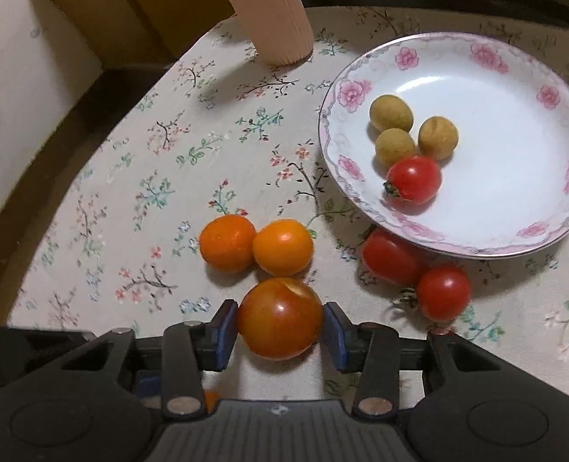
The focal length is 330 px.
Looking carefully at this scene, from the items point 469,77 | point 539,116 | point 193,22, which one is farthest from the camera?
point 193,22

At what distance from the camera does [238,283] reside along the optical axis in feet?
0.664

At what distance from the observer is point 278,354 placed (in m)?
0.125

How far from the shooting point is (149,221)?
251mm

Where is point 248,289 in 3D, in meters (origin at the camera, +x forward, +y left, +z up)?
(0.198, 0.022, -0.036)

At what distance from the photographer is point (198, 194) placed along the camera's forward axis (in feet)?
0.810

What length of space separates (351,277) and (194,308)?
10.2cm

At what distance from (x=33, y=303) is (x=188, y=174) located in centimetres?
22.1

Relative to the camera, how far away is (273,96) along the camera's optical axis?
27.1cm

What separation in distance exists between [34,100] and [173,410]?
108.9cm

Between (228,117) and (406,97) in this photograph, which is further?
(228,117)

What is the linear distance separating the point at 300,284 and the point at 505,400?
0.094 m

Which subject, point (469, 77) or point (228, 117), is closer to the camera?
point (469, 77)

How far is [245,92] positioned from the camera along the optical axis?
0.937ft

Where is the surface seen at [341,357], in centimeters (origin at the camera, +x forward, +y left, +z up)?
(9.7, -1.8, -4.0)

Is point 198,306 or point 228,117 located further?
point 228,117

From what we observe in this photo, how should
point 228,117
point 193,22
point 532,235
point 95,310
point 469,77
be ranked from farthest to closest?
1. point 193,22
2. point 228,117
3. point 95,310
4. point 469,77
5. point 532,235

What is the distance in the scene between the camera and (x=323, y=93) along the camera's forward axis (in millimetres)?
253

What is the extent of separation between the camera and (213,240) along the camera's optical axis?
0.616 feet

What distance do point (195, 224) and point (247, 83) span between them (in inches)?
6.00

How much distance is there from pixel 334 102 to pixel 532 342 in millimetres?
187

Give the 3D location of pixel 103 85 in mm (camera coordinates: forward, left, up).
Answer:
(888, 600, 488)

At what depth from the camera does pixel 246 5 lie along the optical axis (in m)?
0.225
